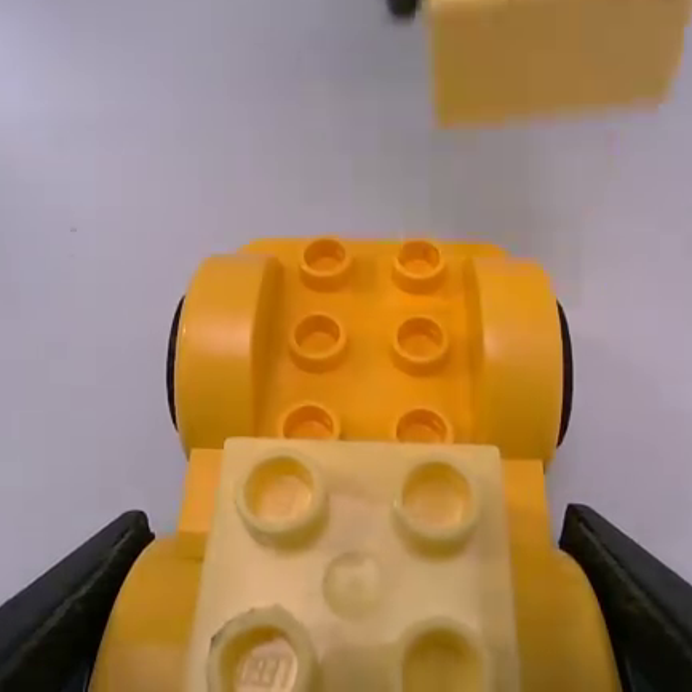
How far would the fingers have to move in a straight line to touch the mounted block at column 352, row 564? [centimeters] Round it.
Around 3cm to the mounted block at column 352, row 564.
